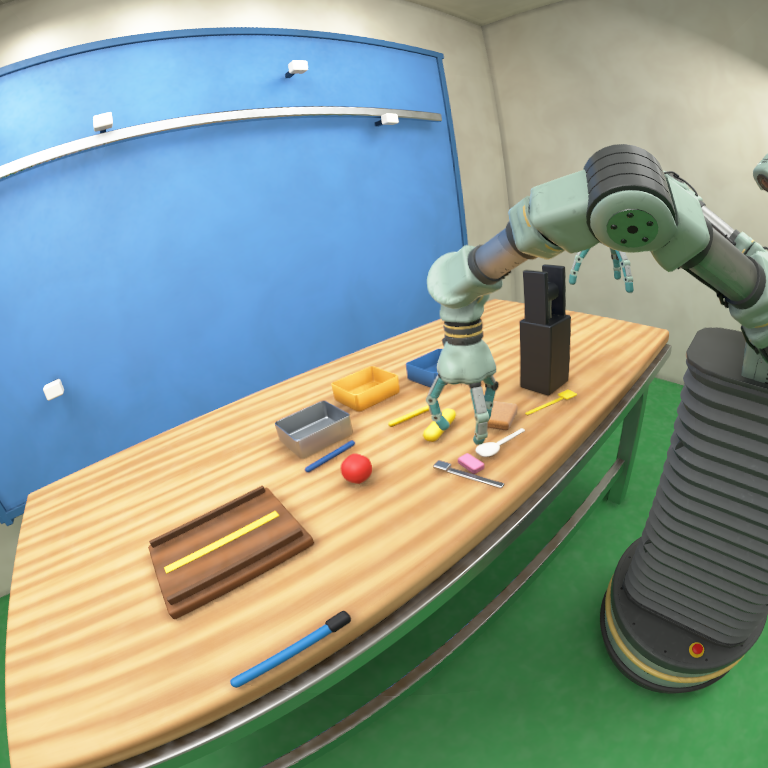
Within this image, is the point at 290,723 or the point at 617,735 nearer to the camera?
the point at 617,735

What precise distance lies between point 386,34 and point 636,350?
2.345m

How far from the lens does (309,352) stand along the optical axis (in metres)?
1.810

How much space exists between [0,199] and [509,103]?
3209mm

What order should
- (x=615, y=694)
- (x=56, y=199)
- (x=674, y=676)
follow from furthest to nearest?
(x=56, y=199), (x=615, y=694), (x=674, y=676)

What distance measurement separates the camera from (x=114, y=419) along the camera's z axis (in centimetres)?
131.1

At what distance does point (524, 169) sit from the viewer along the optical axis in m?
2.623

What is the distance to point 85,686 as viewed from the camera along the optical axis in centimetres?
32.8

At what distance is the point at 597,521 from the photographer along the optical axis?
1434 mm

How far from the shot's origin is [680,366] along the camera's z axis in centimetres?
222.9

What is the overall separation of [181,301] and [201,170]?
527mm

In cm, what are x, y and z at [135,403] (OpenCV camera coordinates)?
(-98.1, 7.7, 135.6)

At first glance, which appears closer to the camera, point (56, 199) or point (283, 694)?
point (283, 694)

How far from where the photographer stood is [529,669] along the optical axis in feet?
3.088

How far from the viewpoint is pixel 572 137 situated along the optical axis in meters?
2.202

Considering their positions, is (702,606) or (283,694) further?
(702,606)

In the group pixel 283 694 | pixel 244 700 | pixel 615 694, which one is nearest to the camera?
pixel 244 700

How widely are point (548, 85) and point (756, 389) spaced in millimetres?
2774

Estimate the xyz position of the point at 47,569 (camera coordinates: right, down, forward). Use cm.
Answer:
(-67.6, 37.2, 53.1)

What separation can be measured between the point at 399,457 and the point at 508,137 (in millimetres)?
2912

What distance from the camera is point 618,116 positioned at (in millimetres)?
1871

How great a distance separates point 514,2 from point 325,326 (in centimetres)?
270.9

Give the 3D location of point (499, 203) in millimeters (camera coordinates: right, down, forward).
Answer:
(906, -1415, 2805)
